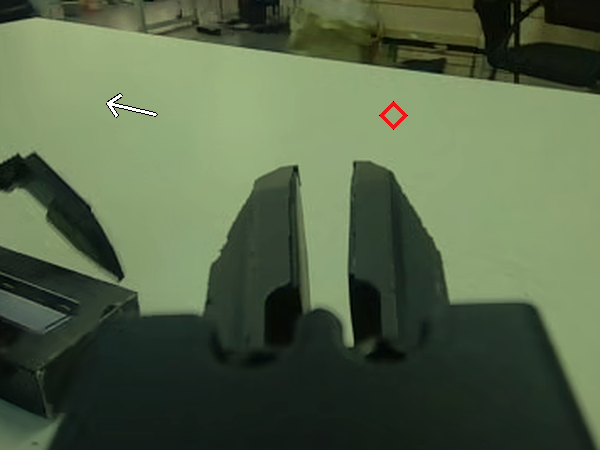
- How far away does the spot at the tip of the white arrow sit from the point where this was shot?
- About 0.537 metres.
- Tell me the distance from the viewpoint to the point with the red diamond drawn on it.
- About 0.513 metres.
